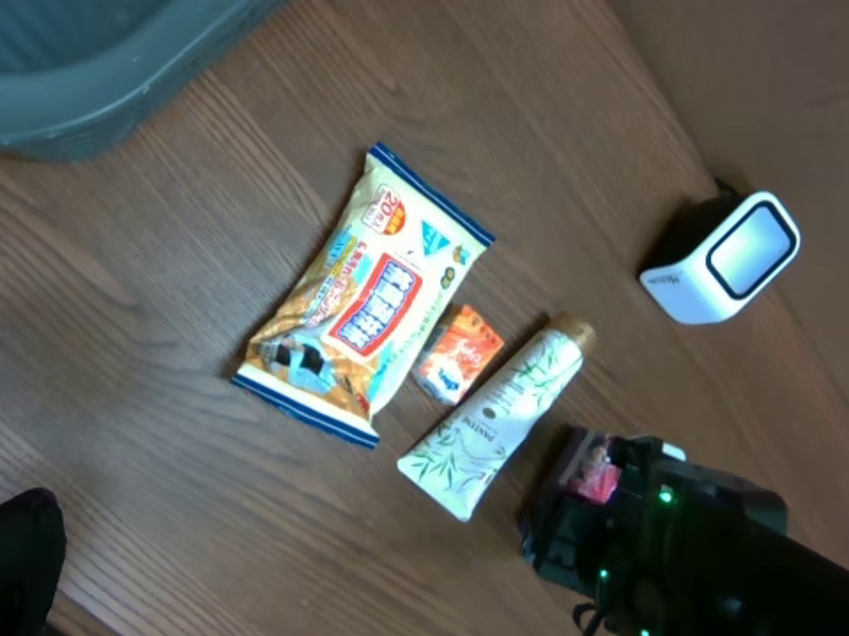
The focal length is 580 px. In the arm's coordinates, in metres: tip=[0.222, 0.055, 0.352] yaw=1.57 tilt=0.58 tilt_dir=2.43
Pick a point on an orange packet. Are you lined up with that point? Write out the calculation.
Orange packet: at (464, 347)
Spot straight below the gripper: (159, 351)
Gap right in the picture ≈ 0.248 m
Gap up in the picture ≈ 0.001 m
Picture right, in the arm's axes = (cos(yaw), sin(yaw)) = (cos(1.57), sin(1.57)) = (0.001, 1.000)
Picture up, in the arm's axes = (-sin(yaw), cos(yaw)) = (-1.000, 0.001)
Move = gap right × picture right + gap up × picture up = 0.248 × (0.001, 1.000) + 0.001 × (-1.000, 0.001) = (-0.001, 0.248) m
New position = tip + move = (0.222, 0.055) + (-0.001, 0.248) = (0.221, 0.303) m
Length of the move = √((-0.001)² + 0.248²) = 0.248 m
Lined up (within 0.02 m)? 0.248 ≥ 0.02, so no
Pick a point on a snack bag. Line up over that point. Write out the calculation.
Snack bag: at (335, 350)
Spot straight below the gripper: (159, 351)
Gap right in the picture ≈ 0.133 m
Gap up in the picture ≈ 0.000 m
Picture right, in the arm's axes = (cos(yaw), sin(yaw)) = (cos(1.57), sin(1.57)) = (0.001, 1.000)
Picture up, in the arm's axes = (-sin(yaw), cos(yaw)) = (-1.000, 0.001)
Move = gap right × picture right + gap up × picture up = 0.133 × (0.001, 1.000) + 0.000 × (-1.000, 0.001) = (0.000, 0.133) m
New position = tip + move = (0.222, 0.055) + (0.000, 0.133) = (0.222, 0.188) m
Length of the move = √(0.000² + 0.133²) = 0.133 m
Lined up to begin with (within 0.02 m)? 0.133 ≥ 0.02, so no
